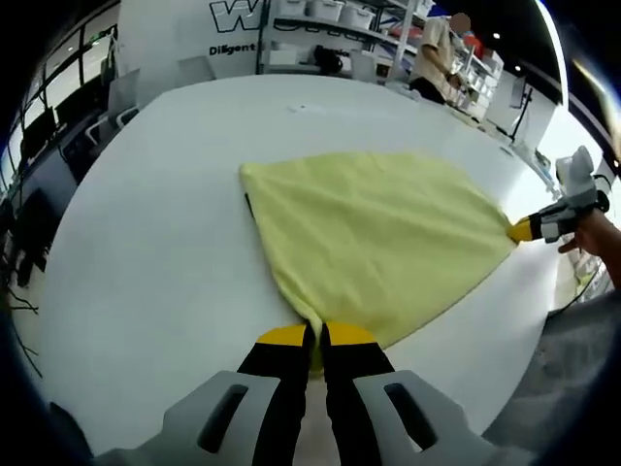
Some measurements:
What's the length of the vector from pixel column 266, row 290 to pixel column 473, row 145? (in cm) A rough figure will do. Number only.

79

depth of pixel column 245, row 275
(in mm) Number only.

142

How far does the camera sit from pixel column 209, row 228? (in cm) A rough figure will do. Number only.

16

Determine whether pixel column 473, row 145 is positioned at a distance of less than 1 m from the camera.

yes

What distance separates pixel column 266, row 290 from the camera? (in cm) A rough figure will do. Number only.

14

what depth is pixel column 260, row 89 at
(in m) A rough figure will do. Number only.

0.49

